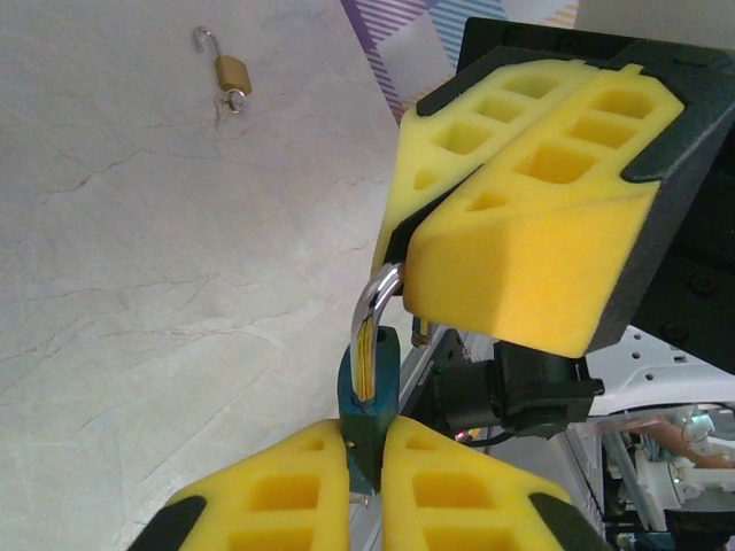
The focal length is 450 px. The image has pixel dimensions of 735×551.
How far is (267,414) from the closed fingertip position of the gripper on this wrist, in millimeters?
206

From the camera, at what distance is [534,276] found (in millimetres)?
71

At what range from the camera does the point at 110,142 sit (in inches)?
9.86

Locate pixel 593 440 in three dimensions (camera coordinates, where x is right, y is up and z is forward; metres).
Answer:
(0.508, -0.357, 0.978)

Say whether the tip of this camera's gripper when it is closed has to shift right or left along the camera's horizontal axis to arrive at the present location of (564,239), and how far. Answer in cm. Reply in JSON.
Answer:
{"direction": "right", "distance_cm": 3.0}

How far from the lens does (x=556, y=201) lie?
0.067 m

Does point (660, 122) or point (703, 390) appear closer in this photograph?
point (660, 122)

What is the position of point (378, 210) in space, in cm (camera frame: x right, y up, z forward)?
(1.9, 7.1, 48.4)

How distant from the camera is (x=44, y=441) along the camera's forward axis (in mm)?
185

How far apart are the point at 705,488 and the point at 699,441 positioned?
0.485 ft

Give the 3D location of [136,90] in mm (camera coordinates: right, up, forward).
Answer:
(-138, 115, 275)

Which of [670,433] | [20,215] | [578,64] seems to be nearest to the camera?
[578,64]

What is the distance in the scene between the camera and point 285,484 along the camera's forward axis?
0.234 ft

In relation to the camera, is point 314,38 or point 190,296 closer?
point 190,296

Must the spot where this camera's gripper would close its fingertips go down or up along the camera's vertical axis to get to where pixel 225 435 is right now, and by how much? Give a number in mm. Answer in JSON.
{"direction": "down", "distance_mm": 55}

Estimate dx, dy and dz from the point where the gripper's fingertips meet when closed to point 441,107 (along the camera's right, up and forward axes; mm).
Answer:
(16, 70, 0)

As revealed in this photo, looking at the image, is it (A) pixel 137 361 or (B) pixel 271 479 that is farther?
(A) pixel 137 361

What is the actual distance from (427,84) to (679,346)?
2.017 feet

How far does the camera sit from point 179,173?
284mm

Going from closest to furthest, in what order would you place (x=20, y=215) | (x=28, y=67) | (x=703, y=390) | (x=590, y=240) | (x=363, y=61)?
1. (x=590, y=240)
2. (x=20, y=215)
3. (x=28, y=67)
4. (x=703, y=390)
5. (x=363, y=61)

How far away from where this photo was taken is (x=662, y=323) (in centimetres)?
11.8

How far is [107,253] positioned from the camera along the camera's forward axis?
9.09 inches

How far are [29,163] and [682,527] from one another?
1466mm

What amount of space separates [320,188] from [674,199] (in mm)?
352

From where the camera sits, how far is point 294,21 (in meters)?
0.461

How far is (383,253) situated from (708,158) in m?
0.060

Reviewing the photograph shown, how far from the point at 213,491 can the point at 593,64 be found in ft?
0.353
